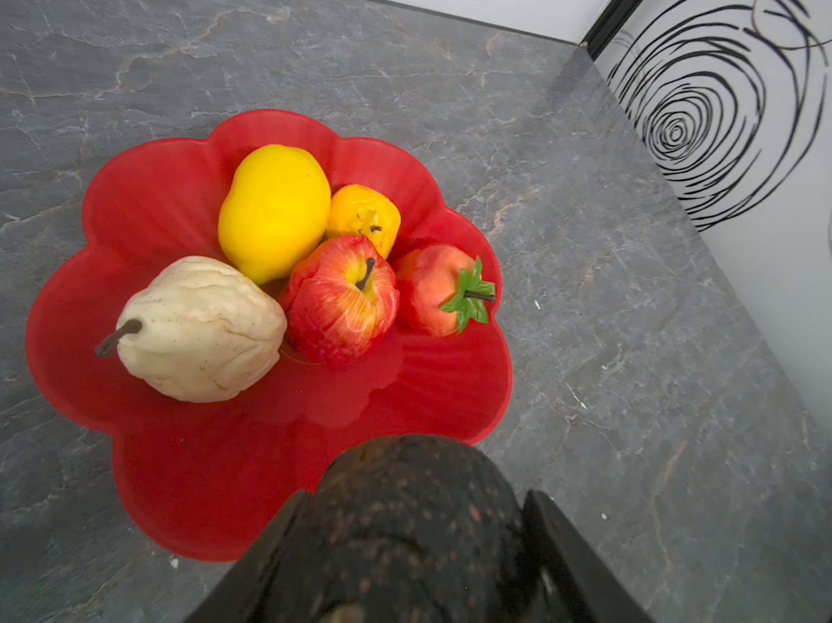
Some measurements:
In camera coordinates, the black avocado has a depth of 6.9 cm.
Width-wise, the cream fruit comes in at 6.9 cm.
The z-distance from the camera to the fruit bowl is 17.6 cm.
